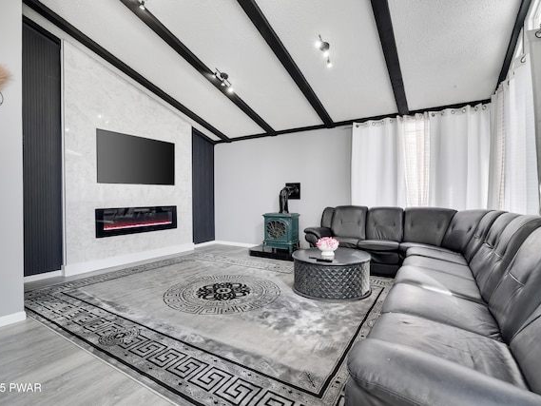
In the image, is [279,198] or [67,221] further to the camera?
[279,198]

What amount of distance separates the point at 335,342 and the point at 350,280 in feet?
2.85

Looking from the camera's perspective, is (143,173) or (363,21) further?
(143,173)

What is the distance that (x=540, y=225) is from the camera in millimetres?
1571

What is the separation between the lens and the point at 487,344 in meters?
1.21

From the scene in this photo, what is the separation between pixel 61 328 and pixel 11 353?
13.0 inches

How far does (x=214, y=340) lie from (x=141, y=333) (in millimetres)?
617

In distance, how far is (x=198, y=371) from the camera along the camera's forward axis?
1.70m

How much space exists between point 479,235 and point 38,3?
5541 millimetres

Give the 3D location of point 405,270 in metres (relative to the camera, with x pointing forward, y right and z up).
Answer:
(2.29, 1.16, -0.58)

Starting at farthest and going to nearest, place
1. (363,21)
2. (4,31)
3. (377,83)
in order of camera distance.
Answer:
(377,83), (363,21), (4,31)

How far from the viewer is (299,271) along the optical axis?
9.75 feet

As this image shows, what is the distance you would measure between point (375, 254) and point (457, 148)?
2.06 metres

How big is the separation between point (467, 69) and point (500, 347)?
3.44 m

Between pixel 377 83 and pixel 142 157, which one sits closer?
pixel 377 83

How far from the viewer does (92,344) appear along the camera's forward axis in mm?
2018

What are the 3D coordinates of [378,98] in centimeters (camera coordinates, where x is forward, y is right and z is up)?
(410, 166, 160)

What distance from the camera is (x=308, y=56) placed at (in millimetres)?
3471

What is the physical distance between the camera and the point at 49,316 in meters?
2.50

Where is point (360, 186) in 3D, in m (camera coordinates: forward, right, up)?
(4.68, 1.58, 0.28)

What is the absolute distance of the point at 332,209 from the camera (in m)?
4.78

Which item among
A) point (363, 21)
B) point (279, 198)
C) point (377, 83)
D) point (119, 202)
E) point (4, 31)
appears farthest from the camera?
point (279, 198)

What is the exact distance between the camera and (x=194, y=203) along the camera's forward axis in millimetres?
5961
